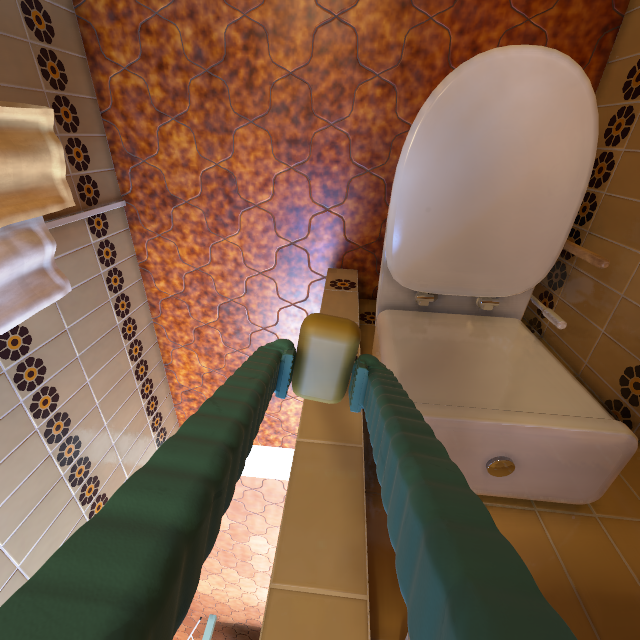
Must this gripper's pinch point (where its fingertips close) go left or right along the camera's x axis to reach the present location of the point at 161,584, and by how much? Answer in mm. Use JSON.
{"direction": "left", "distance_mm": 31}

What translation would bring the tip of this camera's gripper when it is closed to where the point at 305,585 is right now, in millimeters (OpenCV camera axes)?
(-18, 245, 65)

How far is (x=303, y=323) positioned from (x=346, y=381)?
6.8cm

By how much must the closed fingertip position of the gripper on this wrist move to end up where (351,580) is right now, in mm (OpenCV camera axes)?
(33, 244, 70)

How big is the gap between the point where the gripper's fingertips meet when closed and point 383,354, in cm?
39.7

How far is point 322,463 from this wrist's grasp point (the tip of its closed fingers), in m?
0.262

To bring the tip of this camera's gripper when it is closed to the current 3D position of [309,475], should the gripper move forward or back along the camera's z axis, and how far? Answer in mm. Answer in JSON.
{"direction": "forward", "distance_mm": 182}

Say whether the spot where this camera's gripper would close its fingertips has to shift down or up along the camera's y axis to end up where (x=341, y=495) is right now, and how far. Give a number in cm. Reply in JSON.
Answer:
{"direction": "down", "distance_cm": 19.5}

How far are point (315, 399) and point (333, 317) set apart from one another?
0.272ft

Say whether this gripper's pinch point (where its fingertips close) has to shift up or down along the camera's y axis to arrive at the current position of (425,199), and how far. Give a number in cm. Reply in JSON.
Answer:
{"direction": "up", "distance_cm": 29.0}

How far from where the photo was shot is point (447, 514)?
93 millimetres

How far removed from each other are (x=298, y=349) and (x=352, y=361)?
4.9 cm

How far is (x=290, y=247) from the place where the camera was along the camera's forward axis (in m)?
1.205

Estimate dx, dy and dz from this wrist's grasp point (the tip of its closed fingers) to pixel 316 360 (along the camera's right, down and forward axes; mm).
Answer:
(-5, -14, -13)

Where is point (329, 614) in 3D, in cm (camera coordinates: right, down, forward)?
(1.0, 30.7, 34.3)

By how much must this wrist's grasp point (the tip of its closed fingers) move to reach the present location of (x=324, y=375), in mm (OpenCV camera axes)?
(2, 1, -6)

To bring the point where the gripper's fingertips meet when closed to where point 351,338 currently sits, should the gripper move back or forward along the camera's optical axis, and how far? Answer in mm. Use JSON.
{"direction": "back", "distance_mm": 24}

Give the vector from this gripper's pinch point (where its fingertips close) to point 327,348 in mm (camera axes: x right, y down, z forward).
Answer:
(4, -25, -20)

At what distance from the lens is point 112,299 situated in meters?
1.157

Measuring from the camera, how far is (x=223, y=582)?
2583 millimetres
